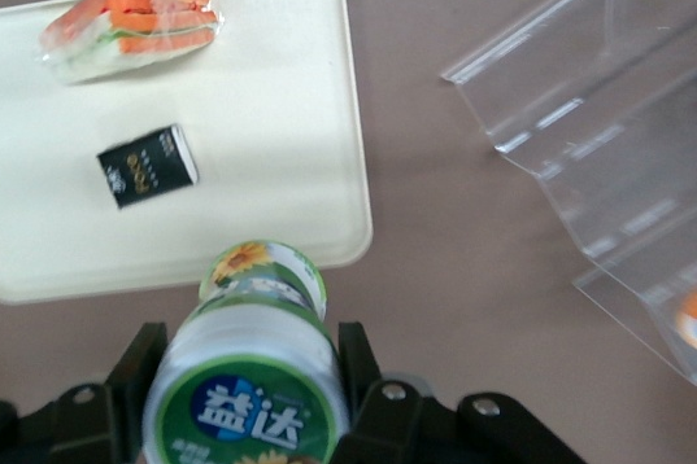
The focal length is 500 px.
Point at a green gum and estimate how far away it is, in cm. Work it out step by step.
Location: (249, 377)
Edge pixels: (162, 360), (336, 360)
Size in pixels = 336 - 162 = 174 px
Physical size ~ 4.5 cm
Depth = focal length * physical size / size in pixels = 500 * 4.5 / 174 = 12.9 cm
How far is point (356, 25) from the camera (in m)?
0.424
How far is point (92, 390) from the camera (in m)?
0.107
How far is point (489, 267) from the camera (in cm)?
46.6
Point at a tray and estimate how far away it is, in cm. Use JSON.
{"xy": [24, 233], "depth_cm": 47.5}
